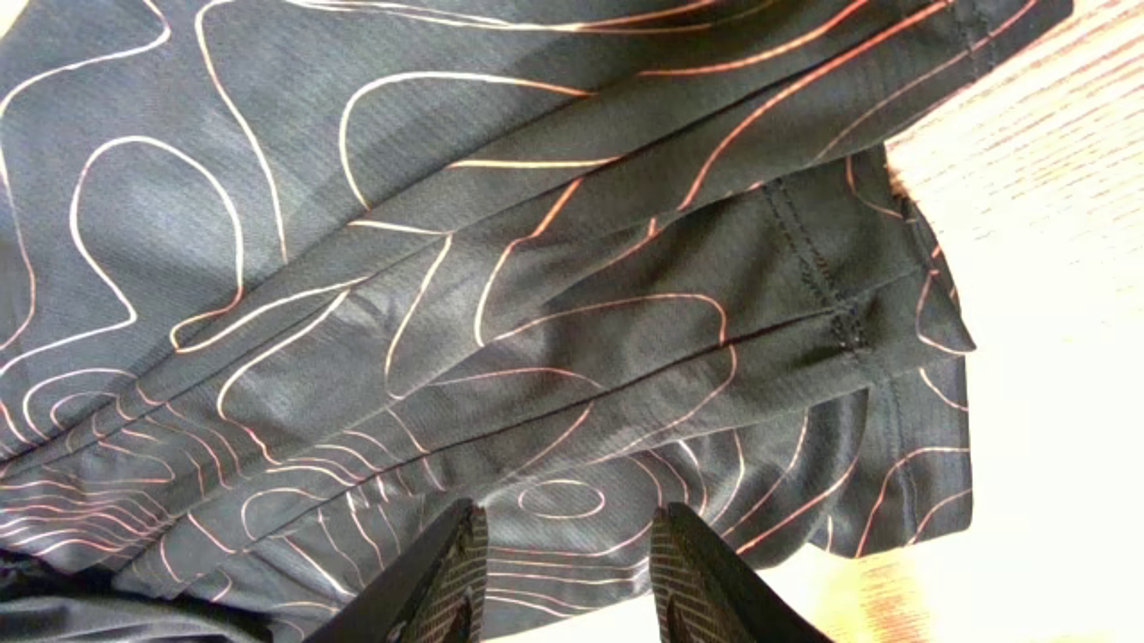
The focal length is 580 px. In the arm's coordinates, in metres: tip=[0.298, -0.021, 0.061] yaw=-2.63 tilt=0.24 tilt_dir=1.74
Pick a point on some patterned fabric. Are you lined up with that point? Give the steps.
Patterned fabric: at (490, 250)
Spot straight below the gripper: (587, 312)
Offset right in the image ≈ -0.022 m
Offset up in the image ≈ 0.016 m
Image right, in the arm's axes = (cos(yaw), sin(yaw)) = (cos(-2.63), sin(-2.63)) = (-0.872, -0.490)
Image up, in the arm's axes = (-sin(yaw), cos(yaw)) = (0.490, -0.872)
Move = offset right × image right + offset up × image up = -0.022 × (-0.872, -0.490) + 0.016 × (0.490, -0.872) = (0.027, -0.003) m
Target = tip + move = (0.298, -0.021) + (0.027, -0.003) = (0.325, -0.024) m
Length of the move = √(0.027² + (-0.003)²) = 0.027 m
Lined up (within 0.02 m)? 0.027 ≥ 0.02, so no
